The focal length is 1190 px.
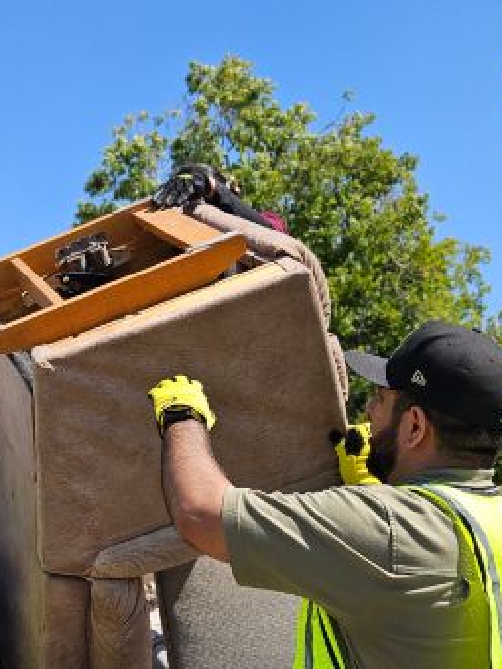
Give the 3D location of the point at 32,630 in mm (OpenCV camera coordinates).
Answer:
(-630, 849, 3333)

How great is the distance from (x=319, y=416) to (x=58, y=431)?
748 mm

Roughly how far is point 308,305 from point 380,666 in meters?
1.37

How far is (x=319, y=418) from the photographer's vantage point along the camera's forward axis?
10.9 feet

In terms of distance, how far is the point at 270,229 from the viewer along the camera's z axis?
3.98 meters

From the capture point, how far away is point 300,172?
24.1 m

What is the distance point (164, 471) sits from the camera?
2.17 meters

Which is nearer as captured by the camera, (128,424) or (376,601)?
(376,601)

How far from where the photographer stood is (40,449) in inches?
119

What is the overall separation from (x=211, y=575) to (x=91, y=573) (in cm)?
41

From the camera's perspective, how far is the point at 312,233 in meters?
23.1

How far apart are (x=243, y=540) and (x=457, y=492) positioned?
39 centimetres

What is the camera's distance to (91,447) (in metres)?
3.07

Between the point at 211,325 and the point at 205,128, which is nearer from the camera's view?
the point at 211,325

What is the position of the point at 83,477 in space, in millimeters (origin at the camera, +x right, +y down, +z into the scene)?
(-437, 370, 3080)

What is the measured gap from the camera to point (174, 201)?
391 centimetres

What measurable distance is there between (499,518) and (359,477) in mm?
1307

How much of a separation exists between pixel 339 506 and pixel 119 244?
6.80 feet

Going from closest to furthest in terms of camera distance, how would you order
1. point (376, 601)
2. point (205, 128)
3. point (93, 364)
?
point (376, 601) < point (93, 364) < point (205, 128)

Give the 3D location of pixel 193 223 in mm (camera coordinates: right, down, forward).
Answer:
(-170, -321, 3590)

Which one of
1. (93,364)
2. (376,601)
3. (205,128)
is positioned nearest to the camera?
(376,601)

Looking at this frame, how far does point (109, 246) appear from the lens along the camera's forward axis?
12.3 ft

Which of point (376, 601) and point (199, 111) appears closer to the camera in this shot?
point (376, 601)
